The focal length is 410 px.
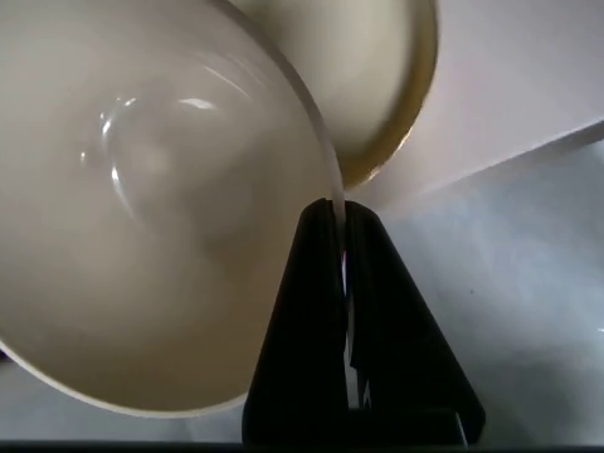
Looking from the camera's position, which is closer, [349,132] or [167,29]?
[167,29]

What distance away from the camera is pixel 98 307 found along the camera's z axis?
0.178 meters

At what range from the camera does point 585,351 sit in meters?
0.518

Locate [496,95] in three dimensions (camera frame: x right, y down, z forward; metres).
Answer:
(0.084, -0.057, 0.177)

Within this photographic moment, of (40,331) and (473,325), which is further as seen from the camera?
(473,325)

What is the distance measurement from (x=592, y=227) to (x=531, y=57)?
0.426 meters

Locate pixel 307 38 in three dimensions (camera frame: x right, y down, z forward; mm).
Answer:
(3, -99, 215)

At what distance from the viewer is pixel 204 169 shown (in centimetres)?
17.6

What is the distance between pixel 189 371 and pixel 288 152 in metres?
0.095

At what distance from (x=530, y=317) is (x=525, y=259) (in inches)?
3.08

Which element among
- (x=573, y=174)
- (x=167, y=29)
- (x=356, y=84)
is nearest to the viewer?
(x=167, y=29)

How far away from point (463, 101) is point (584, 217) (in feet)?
1.396

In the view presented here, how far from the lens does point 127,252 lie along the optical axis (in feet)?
0.611

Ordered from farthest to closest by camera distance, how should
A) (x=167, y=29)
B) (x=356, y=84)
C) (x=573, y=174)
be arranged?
1. (x=573, y=174)
2. (x=356, y=84)
3. (x=167, y=29)

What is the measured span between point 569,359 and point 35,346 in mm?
595

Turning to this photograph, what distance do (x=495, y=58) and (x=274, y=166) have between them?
108 mm

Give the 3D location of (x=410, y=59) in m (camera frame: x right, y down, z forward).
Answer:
(0.052, -0.080, 0.195)

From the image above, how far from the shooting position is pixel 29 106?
0.156 metres

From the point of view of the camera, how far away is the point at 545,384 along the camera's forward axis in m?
0.543

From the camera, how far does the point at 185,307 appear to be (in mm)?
182

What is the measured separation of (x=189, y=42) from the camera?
145 millimetres

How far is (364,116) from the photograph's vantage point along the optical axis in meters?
0.209
